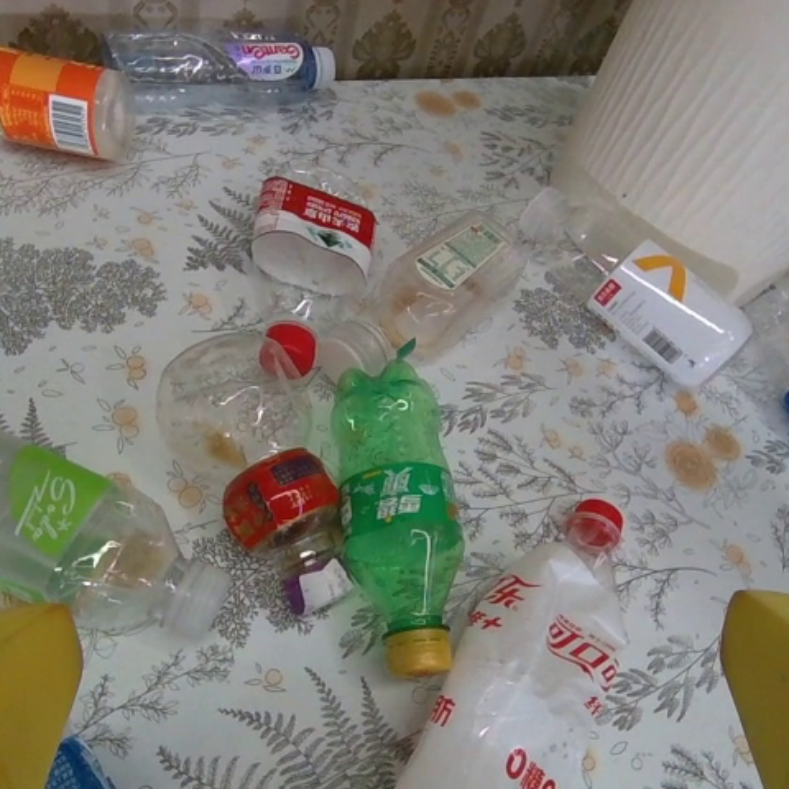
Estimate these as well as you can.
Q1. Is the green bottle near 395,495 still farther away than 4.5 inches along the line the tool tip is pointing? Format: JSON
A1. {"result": true}

